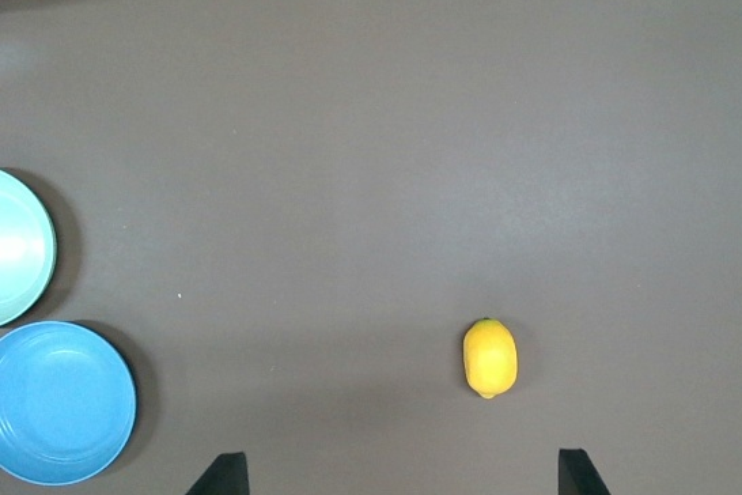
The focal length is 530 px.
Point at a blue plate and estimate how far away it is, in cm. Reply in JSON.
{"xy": [61, 403], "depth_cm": 64.4}
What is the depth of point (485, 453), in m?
0.649
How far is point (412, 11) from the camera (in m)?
0.633
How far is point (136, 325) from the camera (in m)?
0.650
